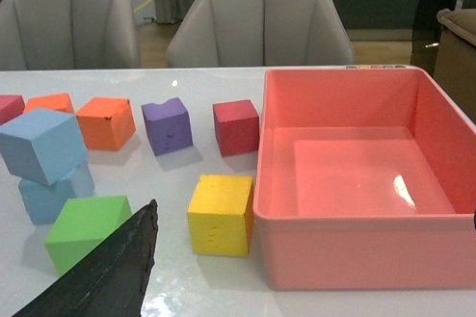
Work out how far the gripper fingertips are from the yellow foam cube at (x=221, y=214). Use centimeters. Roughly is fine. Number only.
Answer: 29
